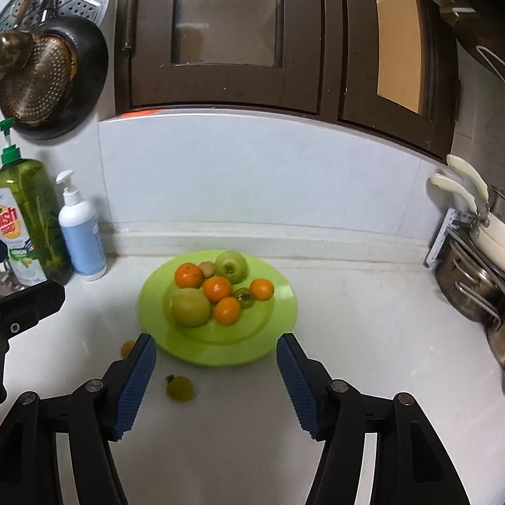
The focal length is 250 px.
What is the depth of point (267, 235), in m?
0.433
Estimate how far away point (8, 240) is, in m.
0.285
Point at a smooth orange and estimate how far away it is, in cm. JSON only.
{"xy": [227, 310], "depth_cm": 31.1}
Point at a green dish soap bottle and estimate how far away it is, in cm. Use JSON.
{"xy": [21, 195], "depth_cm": 25.6}
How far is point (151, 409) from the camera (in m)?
0.231
